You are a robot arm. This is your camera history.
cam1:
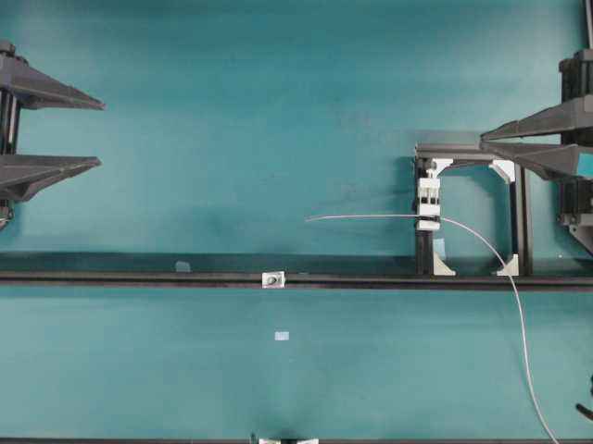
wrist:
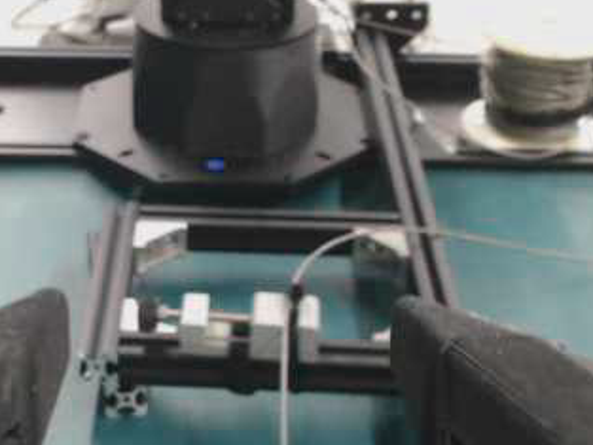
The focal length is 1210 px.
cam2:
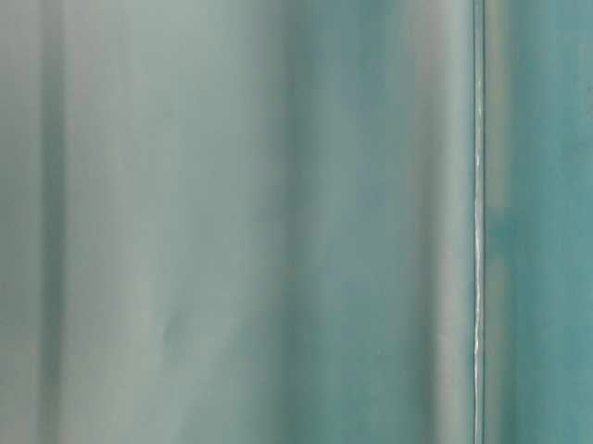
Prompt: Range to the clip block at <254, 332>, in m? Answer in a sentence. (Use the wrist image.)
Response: The clip block at <254, 332> sits about 0.565 metres away.

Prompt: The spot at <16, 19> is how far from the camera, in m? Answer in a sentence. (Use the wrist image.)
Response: It's 3.260 metres away.

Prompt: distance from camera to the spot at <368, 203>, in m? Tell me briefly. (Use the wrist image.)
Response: 0.779 metres or so.

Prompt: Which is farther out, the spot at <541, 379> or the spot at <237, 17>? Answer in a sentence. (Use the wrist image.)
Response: The spot at <237, 17>, it's more distant.

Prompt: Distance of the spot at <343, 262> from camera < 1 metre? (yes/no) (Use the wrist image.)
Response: yes

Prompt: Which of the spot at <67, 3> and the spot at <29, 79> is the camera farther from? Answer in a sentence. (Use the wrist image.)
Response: That's the spot at <67, 3>.

